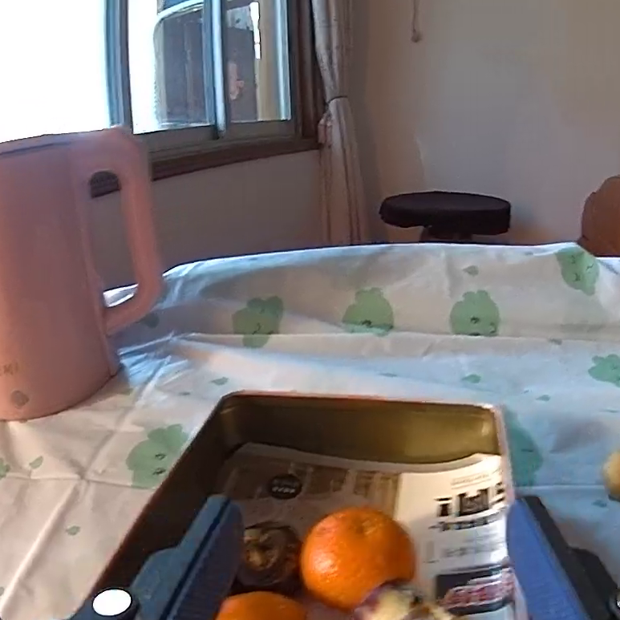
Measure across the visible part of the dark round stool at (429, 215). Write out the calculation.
True size ≈ 56.5 cm
Edge pixels: (379, 214), (509, 218)
Apparent size = √((509 − 379)² + (218 − 214)²) = 130 px
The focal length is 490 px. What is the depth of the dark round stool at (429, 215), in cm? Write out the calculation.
Distance from the camera = focal length × true size ÷ apparent size = 490 × 56.5 ÷ 130 = 213.0 cm
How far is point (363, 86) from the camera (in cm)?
225.1
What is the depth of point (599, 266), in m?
0.44
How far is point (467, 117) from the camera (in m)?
2.21
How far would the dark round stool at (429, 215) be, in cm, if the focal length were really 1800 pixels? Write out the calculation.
Distance from the camera = focal length × true size ÷ apparent size = 1800 × 56.5 ÷ 130 = 782.3 cm
